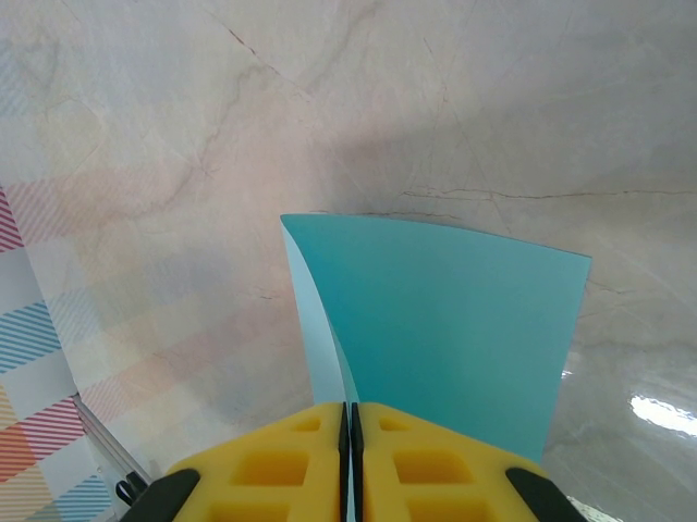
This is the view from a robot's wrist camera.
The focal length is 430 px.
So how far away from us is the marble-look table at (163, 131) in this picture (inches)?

approximately 8.8 inches

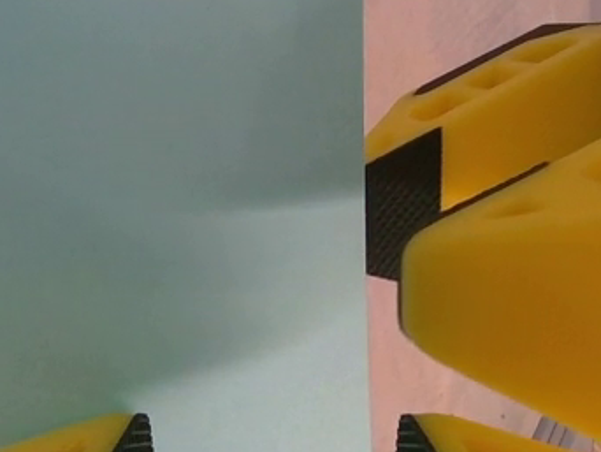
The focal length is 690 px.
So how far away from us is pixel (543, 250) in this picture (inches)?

approximately 3.0 inches

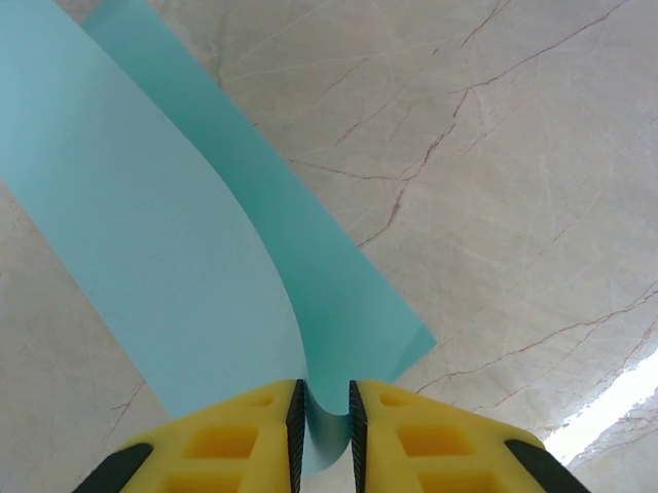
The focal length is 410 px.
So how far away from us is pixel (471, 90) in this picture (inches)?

approximately 5.2 inches

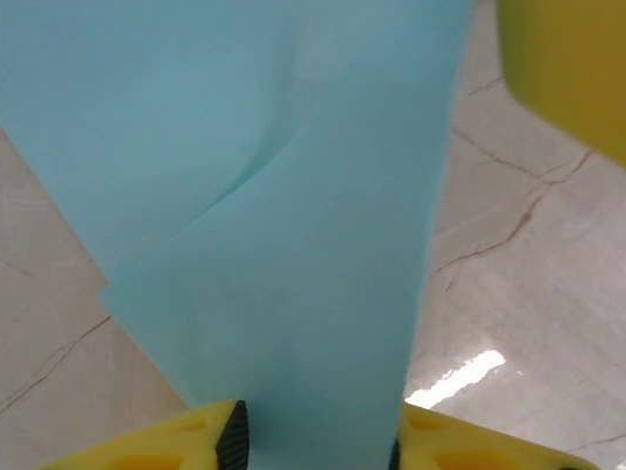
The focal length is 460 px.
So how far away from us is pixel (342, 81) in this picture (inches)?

approximately 3.8 inches

